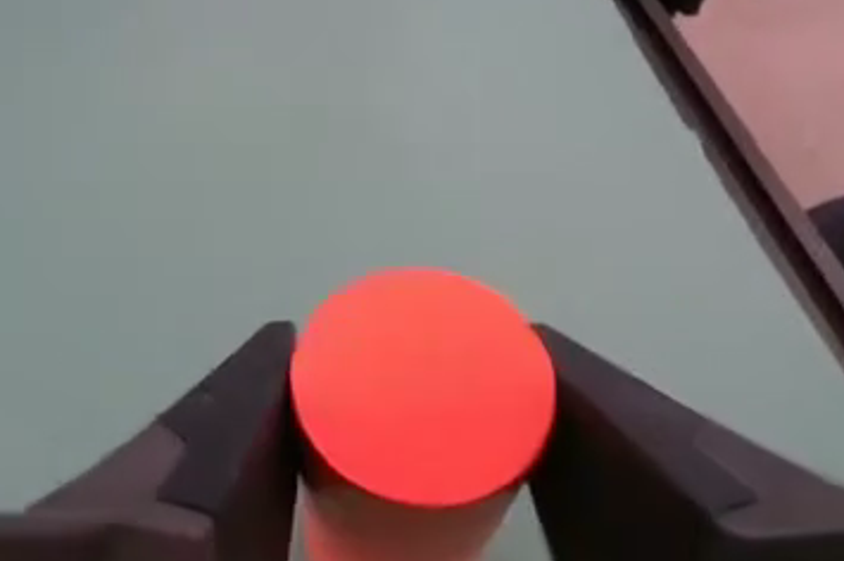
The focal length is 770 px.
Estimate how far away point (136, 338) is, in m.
0.15
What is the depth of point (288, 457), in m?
0.09
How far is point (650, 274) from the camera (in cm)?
16.3
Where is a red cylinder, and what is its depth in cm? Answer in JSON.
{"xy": [419, 362], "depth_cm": 8.9}
